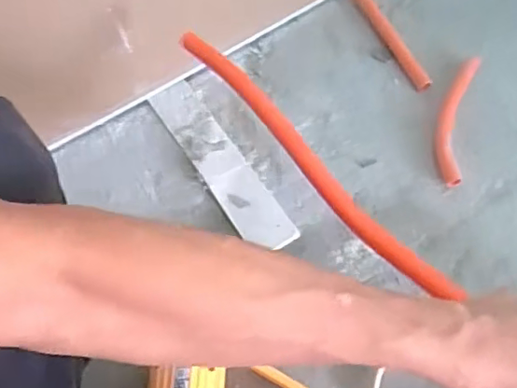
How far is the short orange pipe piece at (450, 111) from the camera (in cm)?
74.4
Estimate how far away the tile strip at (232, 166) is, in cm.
72.3
